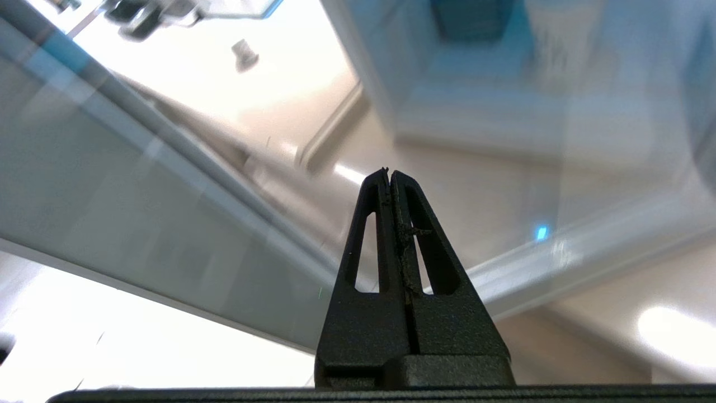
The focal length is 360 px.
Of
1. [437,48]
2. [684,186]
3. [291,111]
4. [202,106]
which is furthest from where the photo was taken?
[202,106]

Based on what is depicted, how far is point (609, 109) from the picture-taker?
0.37 metres

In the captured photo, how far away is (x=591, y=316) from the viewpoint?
33.7cm

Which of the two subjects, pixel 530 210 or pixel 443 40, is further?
pixel 443 40

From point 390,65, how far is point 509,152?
183 mm

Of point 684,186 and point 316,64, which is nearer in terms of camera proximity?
point 684,186

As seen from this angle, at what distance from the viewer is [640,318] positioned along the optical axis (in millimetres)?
320

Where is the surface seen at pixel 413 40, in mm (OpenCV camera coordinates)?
(69, -207, 462)

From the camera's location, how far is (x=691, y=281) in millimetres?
318

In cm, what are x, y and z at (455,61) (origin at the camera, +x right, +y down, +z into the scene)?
(13.2, -19.5, 50.1)

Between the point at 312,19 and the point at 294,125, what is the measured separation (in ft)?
1.12

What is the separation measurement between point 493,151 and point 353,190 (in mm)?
196

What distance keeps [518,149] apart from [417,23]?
0.660 ft

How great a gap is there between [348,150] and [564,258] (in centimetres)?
33.7

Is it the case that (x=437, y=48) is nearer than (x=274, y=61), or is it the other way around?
(x=437, y=48)

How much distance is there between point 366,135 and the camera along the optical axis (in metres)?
0.58

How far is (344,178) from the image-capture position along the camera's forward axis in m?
0.55

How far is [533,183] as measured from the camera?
421mm

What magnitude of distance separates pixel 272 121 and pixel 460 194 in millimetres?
403

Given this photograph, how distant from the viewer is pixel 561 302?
351mm

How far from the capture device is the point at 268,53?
0.84m

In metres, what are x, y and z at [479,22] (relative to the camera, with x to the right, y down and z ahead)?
(0.154, -0.231, 0.466)

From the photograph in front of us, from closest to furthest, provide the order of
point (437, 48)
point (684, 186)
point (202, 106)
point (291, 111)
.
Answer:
1. point (684, 186)
2. point (437, 48)
3. point (291, 111)
4. point (202, 106)
